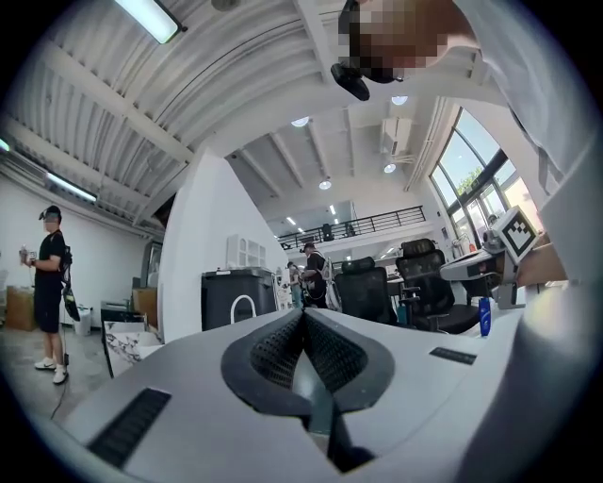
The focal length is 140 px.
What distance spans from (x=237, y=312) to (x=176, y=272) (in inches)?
25.16

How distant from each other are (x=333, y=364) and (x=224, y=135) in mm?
2297

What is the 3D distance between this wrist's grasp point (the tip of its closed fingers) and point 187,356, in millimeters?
90

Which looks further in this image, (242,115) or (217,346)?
(242,115)

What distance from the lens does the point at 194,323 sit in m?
0.96

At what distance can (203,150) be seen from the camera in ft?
5.30

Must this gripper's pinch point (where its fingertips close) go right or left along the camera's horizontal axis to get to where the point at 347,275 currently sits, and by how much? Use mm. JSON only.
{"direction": "right", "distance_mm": 474}

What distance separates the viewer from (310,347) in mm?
99

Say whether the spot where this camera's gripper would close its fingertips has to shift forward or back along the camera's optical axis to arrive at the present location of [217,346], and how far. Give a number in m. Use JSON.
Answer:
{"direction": "back", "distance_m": 0.051}

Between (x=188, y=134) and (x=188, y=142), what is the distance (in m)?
0.14

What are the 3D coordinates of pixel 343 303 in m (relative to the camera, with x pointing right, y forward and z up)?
(0.422, 1.374, -0.630)

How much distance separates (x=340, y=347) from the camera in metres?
0.07

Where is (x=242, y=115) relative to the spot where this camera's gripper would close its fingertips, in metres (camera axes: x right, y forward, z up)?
(-0.715, 1.173, 1.553)

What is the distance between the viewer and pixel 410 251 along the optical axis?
4.326ft

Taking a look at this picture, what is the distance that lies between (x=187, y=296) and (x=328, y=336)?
4.628 feet

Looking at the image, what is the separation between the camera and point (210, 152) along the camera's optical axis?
1673mm

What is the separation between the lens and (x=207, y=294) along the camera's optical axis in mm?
1143

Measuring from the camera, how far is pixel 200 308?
3.515 ft

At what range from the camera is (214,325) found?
3.379 feet

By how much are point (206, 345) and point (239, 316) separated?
1214 mm

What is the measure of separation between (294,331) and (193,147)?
100.37 inches

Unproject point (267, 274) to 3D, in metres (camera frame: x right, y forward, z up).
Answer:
(-0.320, 1.252, -0.288)

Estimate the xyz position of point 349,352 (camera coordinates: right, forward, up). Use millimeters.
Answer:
(26, 66, -61)
